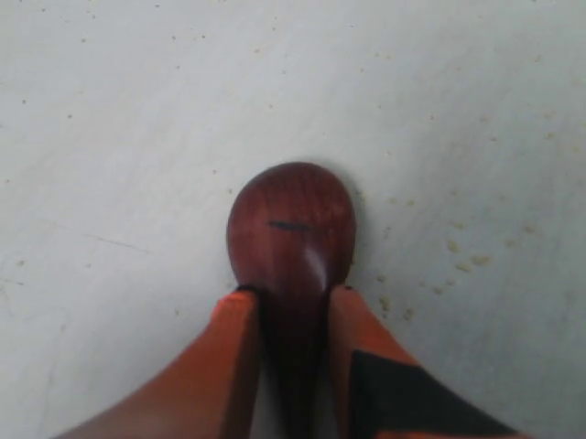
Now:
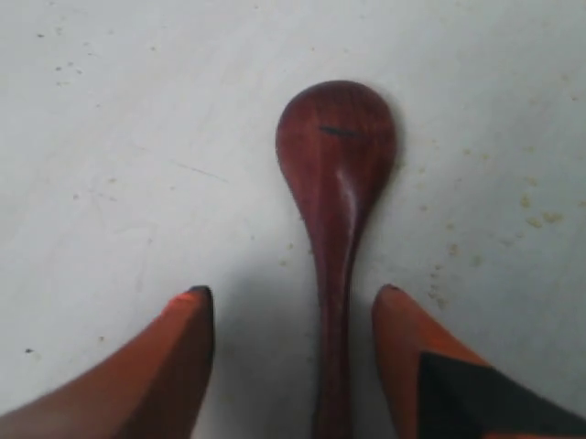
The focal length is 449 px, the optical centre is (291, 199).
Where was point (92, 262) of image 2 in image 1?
out of view
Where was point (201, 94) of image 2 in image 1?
[122, 159]
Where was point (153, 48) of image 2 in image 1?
[68, 115]
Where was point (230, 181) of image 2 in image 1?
[155, 252]
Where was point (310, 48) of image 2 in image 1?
[236, 105]
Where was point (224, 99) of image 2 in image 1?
[147, 162]
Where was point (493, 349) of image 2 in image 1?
hidden
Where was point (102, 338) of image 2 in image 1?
out of view
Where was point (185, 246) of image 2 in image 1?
[104, 331]
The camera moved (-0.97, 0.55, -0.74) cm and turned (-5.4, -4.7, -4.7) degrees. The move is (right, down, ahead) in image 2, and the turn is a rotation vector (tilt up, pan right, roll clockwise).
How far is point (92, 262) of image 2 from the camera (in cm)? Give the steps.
Same point in image 1: out of view, so can't triangulate
Depth by eye ≈ 13.1 cm
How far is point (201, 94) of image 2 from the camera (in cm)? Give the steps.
Same point in image 1: (122, 159)
Lens distortion: small
Corrected for the turn = (122, 159) rotated by (5.4, 4.7, 4.7) degrees = (166, 105)
Disparity in x = 166 - 201 = -35 px
Pixels from centre = 166 - 291 = -125 px
Depth = (focal length · move right - pixels from centre · move ahead) / disparity = (449 · (-0.97) - (-125) · (-0.74)) / (-35) = (-435.53 - 92.5) / (-35) = -528.03 / (-35) = 15.1 cm
